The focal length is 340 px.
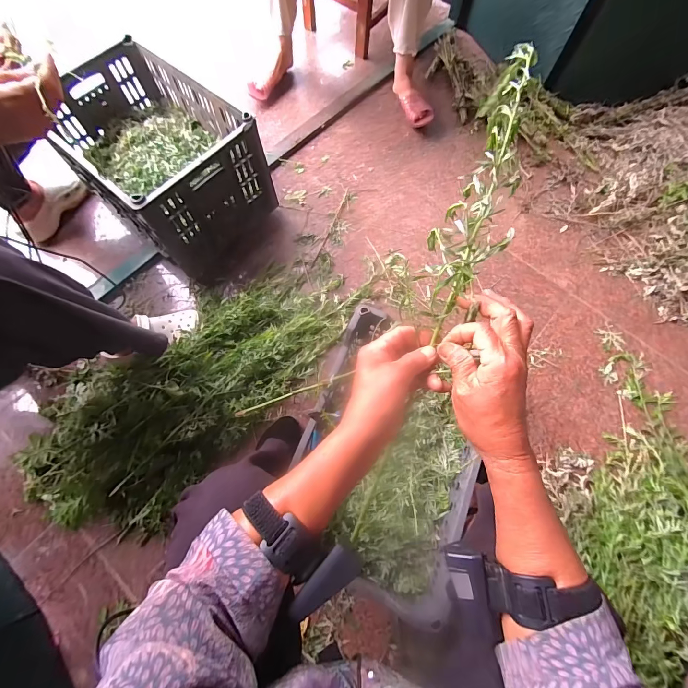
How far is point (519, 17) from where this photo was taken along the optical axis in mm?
1068

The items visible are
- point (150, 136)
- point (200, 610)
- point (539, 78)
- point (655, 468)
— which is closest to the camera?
point (200, 610)

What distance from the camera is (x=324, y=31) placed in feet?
4.098

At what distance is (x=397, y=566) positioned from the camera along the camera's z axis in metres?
0.652

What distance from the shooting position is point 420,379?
1.084 ft

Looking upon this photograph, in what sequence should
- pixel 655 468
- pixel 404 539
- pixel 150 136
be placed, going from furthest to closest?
1. pixel 150 136
2. pixel 655 468
3. pixel 404 539

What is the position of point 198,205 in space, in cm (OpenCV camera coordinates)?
(-33.2, -31.7, 78.4)

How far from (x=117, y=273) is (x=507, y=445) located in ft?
3.257

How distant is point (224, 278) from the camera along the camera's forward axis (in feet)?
3.088

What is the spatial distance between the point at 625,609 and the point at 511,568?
60.7cm

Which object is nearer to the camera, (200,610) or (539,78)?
(200,610)

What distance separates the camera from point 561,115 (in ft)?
3.430

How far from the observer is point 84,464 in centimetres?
66.8

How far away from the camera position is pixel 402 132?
1091 mm

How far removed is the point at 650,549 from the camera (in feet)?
2.203

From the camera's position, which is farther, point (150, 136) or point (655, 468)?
point (150, 136)

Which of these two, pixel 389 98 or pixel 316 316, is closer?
pixel 316 316

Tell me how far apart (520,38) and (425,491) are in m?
1.382

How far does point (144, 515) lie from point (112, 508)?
2.59 inches

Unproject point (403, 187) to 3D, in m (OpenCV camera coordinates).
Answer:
(0.183, -0.478, 1.049)

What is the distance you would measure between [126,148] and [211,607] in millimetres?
1010

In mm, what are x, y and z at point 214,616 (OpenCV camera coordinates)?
(-94, 198, 248)

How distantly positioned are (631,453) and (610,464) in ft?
0.176
